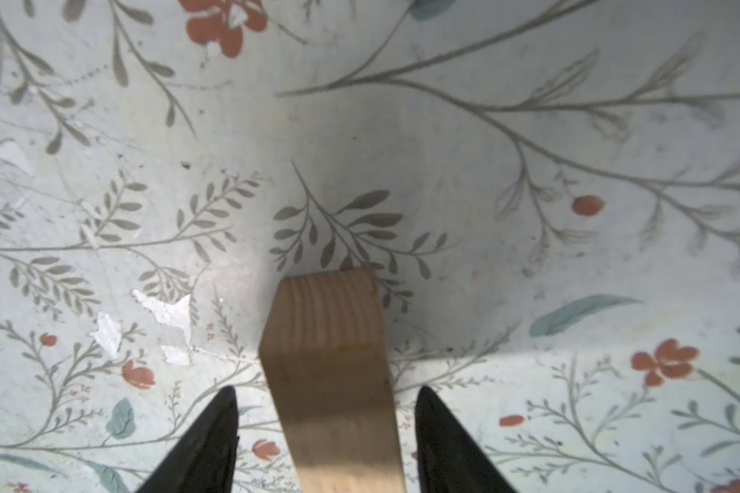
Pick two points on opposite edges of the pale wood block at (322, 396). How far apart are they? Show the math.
Physical span ≈ 2.8 cm
Opposite edges: (275, 403), (391, 387)
Span in pixels = sqrt((391 - 275)^2 + (403 - 387)^2) = 117 px
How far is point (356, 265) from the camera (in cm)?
9.5
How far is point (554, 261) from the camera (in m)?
0.092
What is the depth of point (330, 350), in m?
0.069
